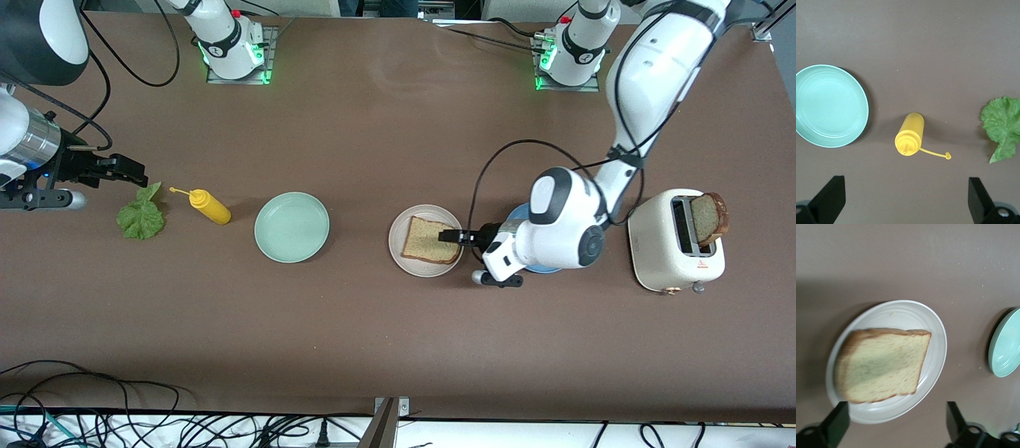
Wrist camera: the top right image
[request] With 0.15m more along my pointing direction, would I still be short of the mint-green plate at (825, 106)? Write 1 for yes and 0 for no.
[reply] 1
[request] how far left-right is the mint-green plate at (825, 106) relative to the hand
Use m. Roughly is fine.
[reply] left 0.22m
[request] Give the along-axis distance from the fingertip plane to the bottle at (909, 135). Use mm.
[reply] 203mm
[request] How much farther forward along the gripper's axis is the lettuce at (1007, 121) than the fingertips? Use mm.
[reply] 323mm
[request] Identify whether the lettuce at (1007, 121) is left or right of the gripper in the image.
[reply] right
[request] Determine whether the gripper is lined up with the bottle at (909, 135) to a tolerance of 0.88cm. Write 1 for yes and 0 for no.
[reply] 0
